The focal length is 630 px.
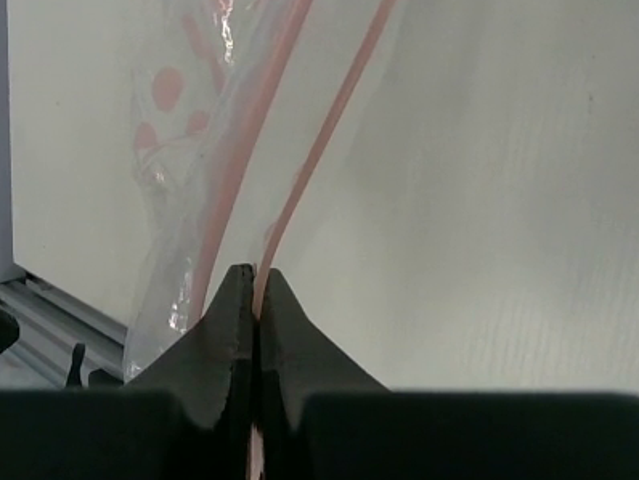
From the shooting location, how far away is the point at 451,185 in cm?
31.0

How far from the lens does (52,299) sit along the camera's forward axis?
59.3 cm

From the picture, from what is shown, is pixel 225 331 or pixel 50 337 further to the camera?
pixel 50 337

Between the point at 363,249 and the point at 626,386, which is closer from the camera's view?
the point at 626,386

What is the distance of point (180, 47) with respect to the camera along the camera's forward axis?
0.41 meters

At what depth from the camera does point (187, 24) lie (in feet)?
1.31

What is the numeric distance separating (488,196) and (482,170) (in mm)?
12

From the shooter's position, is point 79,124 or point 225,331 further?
point 79,124

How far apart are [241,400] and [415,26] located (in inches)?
10.62

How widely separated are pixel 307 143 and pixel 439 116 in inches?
3.21

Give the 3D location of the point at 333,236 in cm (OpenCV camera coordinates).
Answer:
(0.7, -0.2, 36.0)

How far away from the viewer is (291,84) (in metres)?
0.36

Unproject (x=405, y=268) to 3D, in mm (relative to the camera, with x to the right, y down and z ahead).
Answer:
(44, 15, 335)

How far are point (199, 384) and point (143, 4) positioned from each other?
1.345 feet

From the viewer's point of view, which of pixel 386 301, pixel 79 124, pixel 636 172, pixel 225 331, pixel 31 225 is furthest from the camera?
pixel 31 225

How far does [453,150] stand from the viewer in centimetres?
30.6

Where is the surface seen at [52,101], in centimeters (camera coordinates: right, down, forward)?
(-23.5, -12.1, 52.9)

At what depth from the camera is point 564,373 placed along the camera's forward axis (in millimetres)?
293

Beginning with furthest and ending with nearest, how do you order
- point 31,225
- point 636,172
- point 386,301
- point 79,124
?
point 31,225, point 79,124, point 386,301, point 636,172

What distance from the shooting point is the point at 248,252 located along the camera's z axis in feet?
1.31

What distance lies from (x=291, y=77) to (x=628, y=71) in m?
0.17

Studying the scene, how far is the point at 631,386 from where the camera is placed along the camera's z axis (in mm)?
277

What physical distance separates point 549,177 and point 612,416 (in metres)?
0.26
